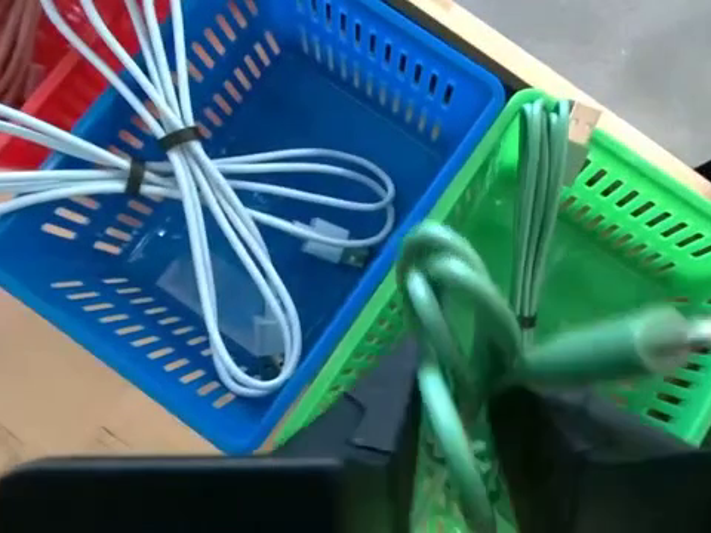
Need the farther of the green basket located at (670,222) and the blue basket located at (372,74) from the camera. blue basket
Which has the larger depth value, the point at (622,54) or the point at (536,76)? point at (622,54)
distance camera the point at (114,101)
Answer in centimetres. 17.2
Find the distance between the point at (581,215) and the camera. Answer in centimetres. 19.6
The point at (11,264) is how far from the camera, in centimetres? 17.2
